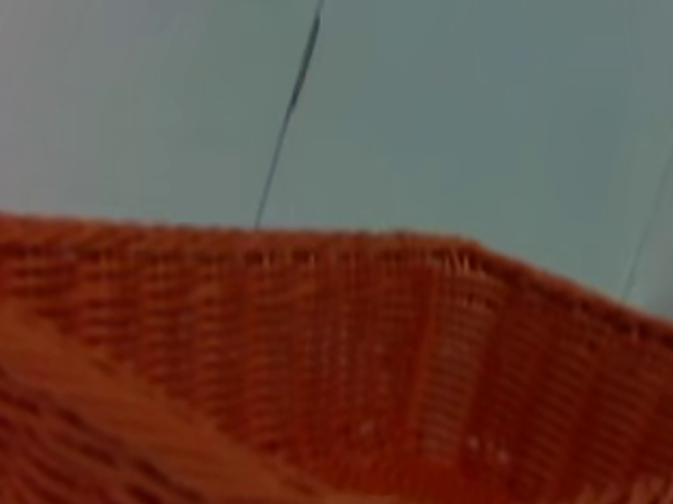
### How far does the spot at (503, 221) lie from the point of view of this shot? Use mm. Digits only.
794

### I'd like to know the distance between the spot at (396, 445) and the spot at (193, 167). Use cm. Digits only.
16.5

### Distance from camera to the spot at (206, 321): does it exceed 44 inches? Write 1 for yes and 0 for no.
0

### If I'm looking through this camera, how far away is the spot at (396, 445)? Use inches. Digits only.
23.9

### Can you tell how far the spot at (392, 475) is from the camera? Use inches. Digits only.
23.3

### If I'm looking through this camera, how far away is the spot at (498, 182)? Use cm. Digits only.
77.8

